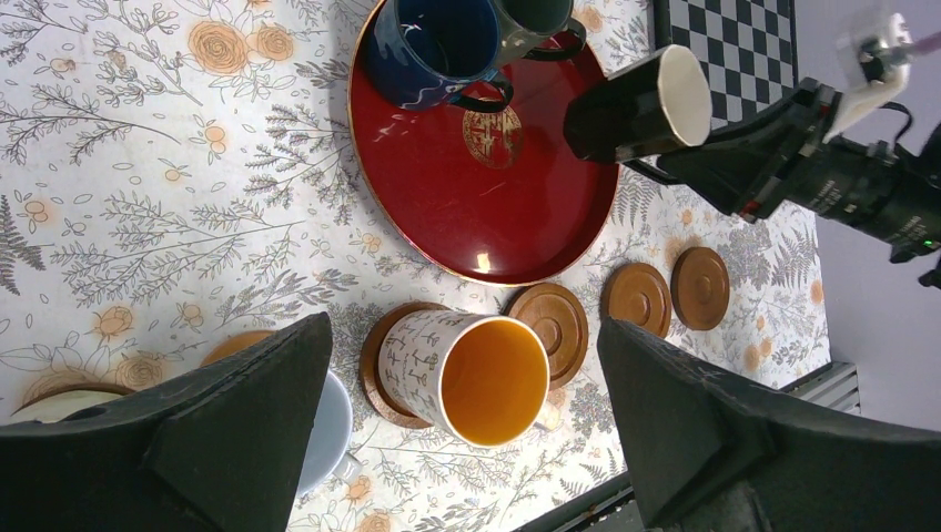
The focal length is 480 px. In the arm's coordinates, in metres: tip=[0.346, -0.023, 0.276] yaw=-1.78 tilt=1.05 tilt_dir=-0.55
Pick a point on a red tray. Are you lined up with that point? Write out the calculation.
Red tray: pixel (488, 194)
Spot straight below the gripper: (303, 319)
Offset right in the image ≈ 0.167 m
Offset up in the image ≈ 0.119 m
Image right, in the arm's axes = (cos(yaw), sin(yaw)) = (cos(-1.78), sin(-1.78)) = (-0.208, -0.978)
Image up, in the arm's axes = (-sin(yaw), cos(yaw)) = (0.978, -0.208)
Move = offset right × image right + offset up × image up = 0.167 × (-0.208, -0.978) + 0.119 × (0.978, -0.208) = (0.082, -0.188) m
New position = tip + move = (0.346, -0.023) + (0.082, -0.188) = (0.428, -0.211) m
Length of the move = √(0.082² + (-0.188)²) = 0.205 m
Lined up (within 0.02 m)? 0.205 ≥ 0.02, so no
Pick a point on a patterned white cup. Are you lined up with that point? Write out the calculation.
Patterned white cup: pixel (462, 392)
Spot straight below the gripper: (303, 319)
Offset right in the image ≈ 0.116 m
Offset up in the image ≈ -0.059 m
Image right, in the arm's axes = (cos(yaw), sin(yaw)) = (cos(-1.78), sin(-1.78)) = (-0.208, -0.978)
Image up, in the arm's axes = (-sin(yaw), cos(yaw)) = (0.978, -0.208)
Move = offset right × image right + offset up × image up = 0.116 × (-0.208, -0.978) + (-0.059) × (0.978, -0.208) = (-0.082, -0.101) m
New position = tip + move = (0.346, -0.023) + (-0.082, -0.101) = (0.264, -0.124) m
Length of the move = √((-0.082)² + (-0.101)²) = 0.130 m
Lined up (within 0.02 m)? 0.130 ≥ 0.02, so no
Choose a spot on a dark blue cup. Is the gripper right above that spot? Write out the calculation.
Dark blue cup: pixel (433, 50)
Spot straight below the gripper: (303, 319)
Offset right in the image ≈ 0.102 m
Offset up in the image ≈ 0.242 m
Image right, in the arm's axes = (cos(yaw), sin(yaw)) = (cos(-1.78), sin(-1.78)) = (-0.208, -0.978)
Image up, in the arm's axes = (-sin(yaw), cos(yaw)) = (0.978, -0.208)
Move = offset right × image right + offset up × image up = 0.102 × (-0.208, -0.978) + 0.242 × (0.978, -0.208) = (0.215, -0.150) m
New position = tip + move = (0.346, -0.023) + (0.215, -0.150) = (0.561, -0.173) m
Length of the move = √(0.215² + (-0.150)²) = 0.262 m
Lined up (within 0.02 m)? 0.262 ≥ 0.02, so no
